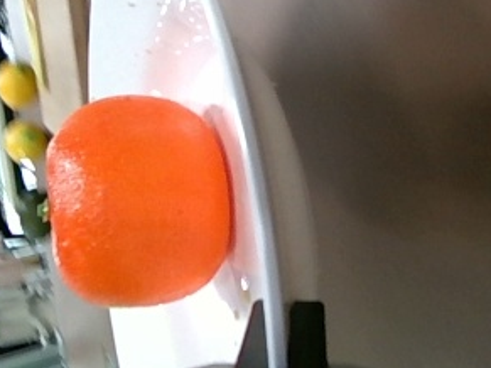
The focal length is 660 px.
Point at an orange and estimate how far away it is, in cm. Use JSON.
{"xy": [139, 189], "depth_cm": 19.6}
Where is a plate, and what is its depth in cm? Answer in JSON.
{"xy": [157, 29], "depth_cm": 25.0}
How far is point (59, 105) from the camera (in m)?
0.792
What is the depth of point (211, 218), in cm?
20.6
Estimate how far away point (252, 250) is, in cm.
20.5
